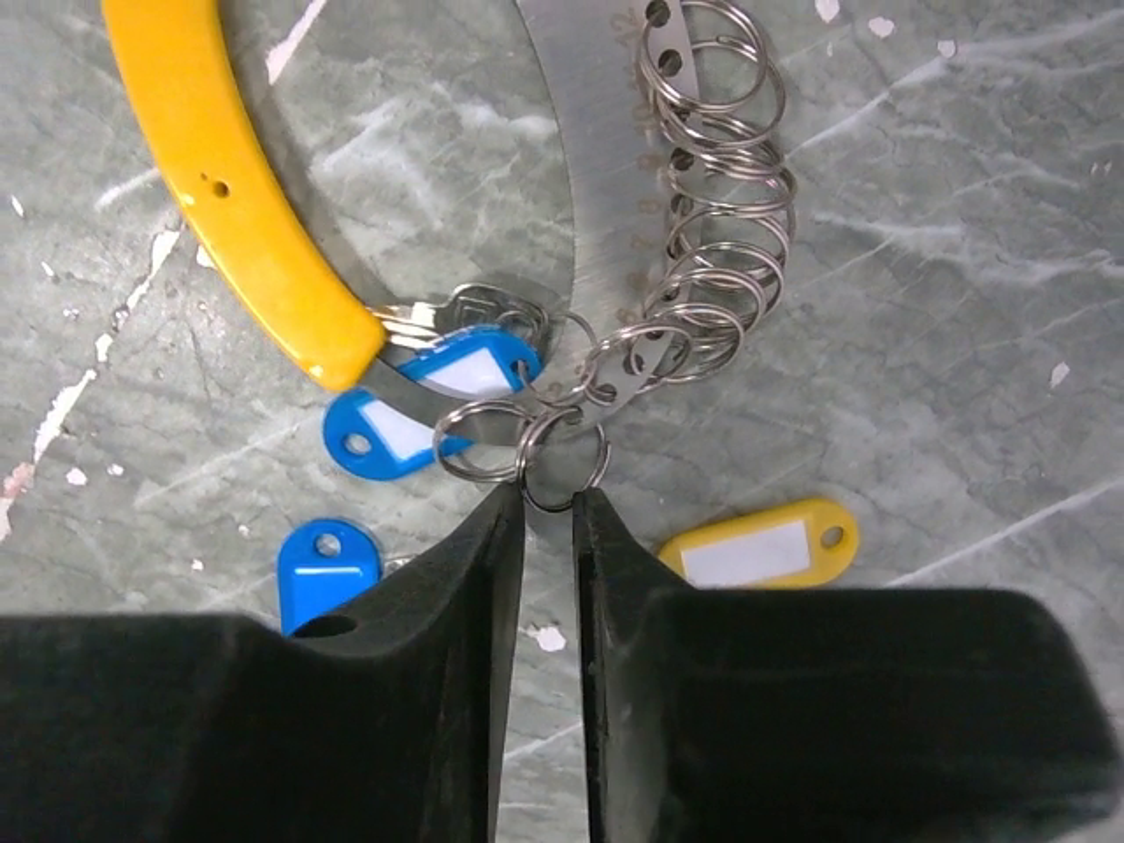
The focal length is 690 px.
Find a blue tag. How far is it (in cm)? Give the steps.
Pixel: (329, 562)
Endpoints: (277, 589), (369, 538)
Apparent span = √((369 − 277)² + (589 − 538)²) = 105 px
Physical span ≈ 2.4 cm
Depth = focal length × physical span ÷ apparent span = 690 × 2.4 ÷ 105 = 15.8 cm
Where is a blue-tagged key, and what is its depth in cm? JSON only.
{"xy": [376, 443], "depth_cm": 14.6}
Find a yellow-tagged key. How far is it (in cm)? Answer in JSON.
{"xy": [798, 545], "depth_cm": 16.0}
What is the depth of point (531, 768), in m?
0.184
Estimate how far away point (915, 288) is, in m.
0.143
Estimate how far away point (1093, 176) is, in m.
0.136
